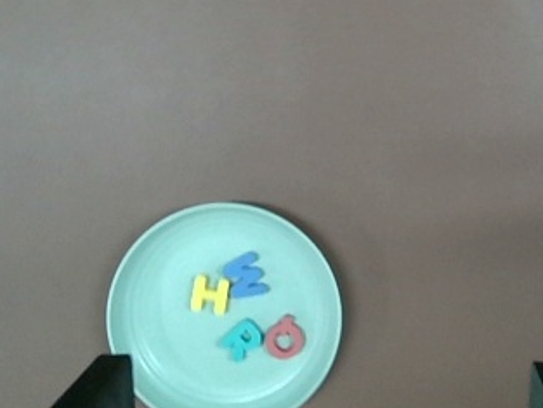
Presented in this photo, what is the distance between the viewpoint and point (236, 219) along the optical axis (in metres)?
0.60

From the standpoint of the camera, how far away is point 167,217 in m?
0.59

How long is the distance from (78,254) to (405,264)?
28.7cm

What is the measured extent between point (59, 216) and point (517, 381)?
0.44 meters

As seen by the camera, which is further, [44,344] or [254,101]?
[44,344]

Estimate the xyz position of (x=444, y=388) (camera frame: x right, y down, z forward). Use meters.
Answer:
(0.159, 0.168, 0.614)

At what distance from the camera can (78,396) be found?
0.456 ft

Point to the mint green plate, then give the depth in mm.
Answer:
(163,360), 622 mm

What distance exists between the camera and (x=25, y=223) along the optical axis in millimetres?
625

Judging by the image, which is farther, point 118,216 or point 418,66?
point 118,216

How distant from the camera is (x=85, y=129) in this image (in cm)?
61.0

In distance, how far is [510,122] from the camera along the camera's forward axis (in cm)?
57.8

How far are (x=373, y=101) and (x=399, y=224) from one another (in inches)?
4.44

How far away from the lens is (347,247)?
0.60 meters

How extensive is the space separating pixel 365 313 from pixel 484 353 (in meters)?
0.12

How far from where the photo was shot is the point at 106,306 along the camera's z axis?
629 millimetres

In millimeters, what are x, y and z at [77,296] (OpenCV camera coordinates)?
(-167, 79, 630)
